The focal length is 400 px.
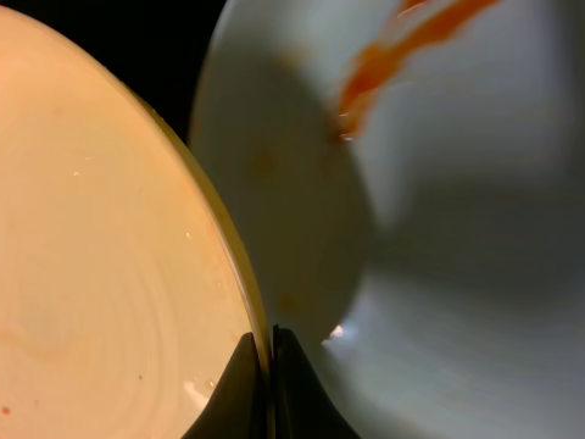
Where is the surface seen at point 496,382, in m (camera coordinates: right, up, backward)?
(0.059, -0.048, -0.121)

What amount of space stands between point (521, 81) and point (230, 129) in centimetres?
8.0

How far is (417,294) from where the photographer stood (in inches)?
4.81

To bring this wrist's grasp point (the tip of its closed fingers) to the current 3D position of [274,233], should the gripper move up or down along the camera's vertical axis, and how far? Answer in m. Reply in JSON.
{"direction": "up", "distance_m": 0.030}

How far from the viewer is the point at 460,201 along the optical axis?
11.6cm

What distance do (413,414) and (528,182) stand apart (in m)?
0.075

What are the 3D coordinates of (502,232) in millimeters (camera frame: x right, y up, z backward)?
(58, -4, -116)

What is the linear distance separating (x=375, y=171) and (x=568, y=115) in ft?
0.160

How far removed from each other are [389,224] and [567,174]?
47 millimetres

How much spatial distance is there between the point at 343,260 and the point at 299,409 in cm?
6.8

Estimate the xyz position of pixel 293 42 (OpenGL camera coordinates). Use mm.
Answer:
(0, 52, -116)

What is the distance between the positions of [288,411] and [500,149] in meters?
0.089

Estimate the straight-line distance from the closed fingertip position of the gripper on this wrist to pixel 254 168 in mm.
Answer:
59

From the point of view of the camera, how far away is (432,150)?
11.4cm

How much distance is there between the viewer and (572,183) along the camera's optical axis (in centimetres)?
11.0

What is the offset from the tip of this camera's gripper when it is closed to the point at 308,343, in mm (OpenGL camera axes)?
(14, -6, -35)

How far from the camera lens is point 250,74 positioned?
0.121m

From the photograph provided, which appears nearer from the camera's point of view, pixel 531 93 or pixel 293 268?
pixel 531 93

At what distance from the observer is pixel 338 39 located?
0.112 metres

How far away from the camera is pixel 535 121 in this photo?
10.7cm

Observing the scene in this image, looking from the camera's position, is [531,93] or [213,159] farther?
[213,159]

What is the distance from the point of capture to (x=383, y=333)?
12.4cm

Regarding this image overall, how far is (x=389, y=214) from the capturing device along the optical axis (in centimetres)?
12.1
